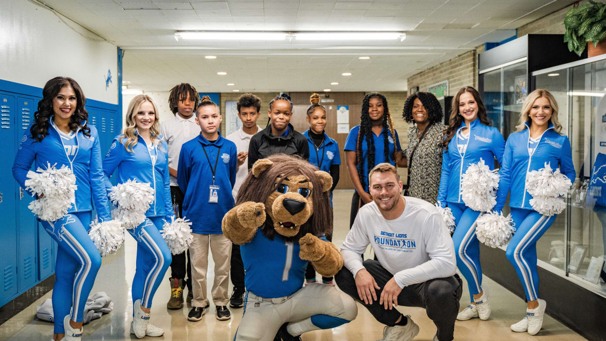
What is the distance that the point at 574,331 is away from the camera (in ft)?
10.3

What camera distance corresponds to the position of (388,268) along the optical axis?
8.61 ft

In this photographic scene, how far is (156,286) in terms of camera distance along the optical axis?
299cm

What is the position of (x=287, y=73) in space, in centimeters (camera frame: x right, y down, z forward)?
(-32, -196, 949)

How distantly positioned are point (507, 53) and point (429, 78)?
4.61 m

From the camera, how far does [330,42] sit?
6644 millimetres

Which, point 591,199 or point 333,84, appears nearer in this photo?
point 591,199

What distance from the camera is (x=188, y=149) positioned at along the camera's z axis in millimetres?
3234

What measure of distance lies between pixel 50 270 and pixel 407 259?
338 cm

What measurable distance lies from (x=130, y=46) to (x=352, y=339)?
5.73 metres

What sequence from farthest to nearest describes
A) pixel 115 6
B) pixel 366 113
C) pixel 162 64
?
1. pixel 162 64
2. pixel 115 6
3. pixel 366 113

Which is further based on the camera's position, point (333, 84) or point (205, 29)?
point (333, 84)

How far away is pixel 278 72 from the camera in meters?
9.30

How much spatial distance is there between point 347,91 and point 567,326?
10246 millimetres

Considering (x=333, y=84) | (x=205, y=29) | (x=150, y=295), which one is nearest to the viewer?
(x=150, y=295)

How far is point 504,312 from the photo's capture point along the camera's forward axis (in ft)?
11.6

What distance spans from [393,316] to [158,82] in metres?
9.61

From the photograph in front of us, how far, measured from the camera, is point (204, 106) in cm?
322

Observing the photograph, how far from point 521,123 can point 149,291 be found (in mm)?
2741

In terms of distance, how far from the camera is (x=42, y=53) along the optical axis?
4627mm

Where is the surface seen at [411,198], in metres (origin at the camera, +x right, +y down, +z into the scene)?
(0.61, 0.16, 2.62)

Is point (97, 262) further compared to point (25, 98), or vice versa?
point (25, 98)

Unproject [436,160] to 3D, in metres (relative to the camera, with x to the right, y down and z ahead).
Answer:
(1.01, -0.07, 3.54)
